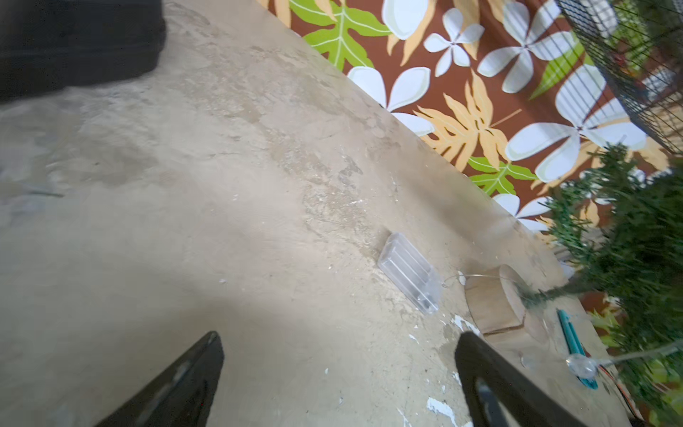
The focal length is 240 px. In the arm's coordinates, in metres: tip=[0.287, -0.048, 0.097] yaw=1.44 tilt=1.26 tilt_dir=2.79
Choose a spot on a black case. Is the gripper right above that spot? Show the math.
Black case: at (77, 42)
Where the gripper would land: (260, 378)
Offset right in the picture ≈ -0.166 m
Offset up in the picture ≈ 0.145 m
Picture right, in the arm's axes = (cos(yaw), sin(yaw)) = (cos(1.44), sin(1.44)) = (0.130, 0.991)
Picture up, in the arm's axes = (-sin(yaw), cos(yaw)) = (-0.991, 0.130)
Move = offset right × picture right + offset up × picture up = -0.166 × (0.130, 0.991) + 0.145 × (-0.991, 0.130) = (-0.165, -0.146) m
Goal = tip + move = (0.287, -0.048) + (-0.165, -0.146) = (0.122, -0.194) m
Distance to move = √((-0.165)² + (-0.146)²) = 0.220 m
Lined up (within 0.02 m)? 0.220 ≥ 0.02, so no
